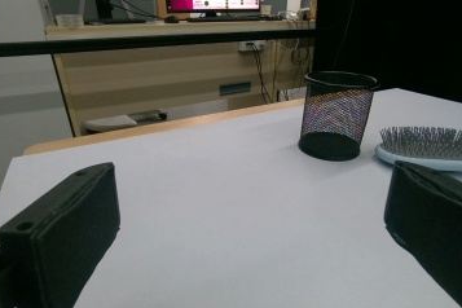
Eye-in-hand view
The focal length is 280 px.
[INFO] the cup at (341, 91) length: 120 mm.
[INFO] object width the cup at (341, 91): 76 mm.
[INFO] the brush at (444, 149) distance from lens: 342 mm.
